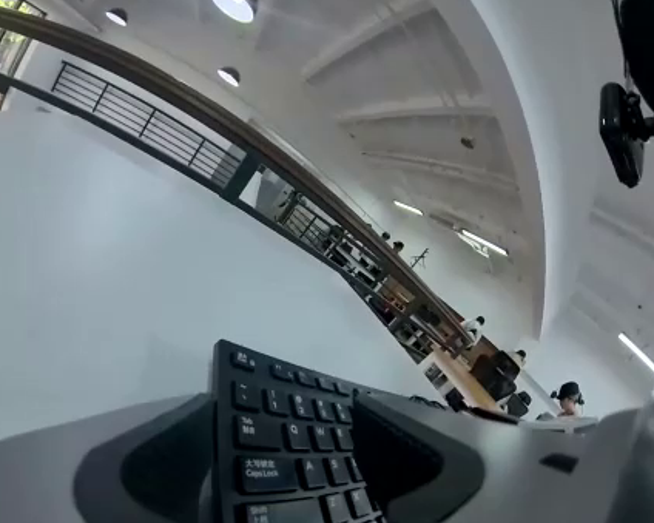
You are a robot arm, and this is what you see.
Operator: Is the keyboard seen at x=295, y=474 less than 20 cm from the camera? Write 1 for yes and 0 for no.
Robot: 1
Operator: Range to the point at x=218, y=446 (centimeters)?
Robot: That's 7.0 cm.
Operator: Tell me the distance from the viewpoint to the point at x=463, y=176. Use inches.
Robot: Around 156.4 in.
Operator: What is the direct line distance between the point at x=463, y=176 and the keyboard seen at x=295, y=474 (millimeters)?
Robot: Roughly 4906 mm in a straight line.
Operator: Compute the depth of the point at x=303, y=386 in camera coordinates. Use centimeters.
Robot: 12.4 cm or so.
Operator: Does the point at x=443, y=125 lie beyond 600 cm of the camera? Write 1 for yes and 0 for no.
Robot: 0
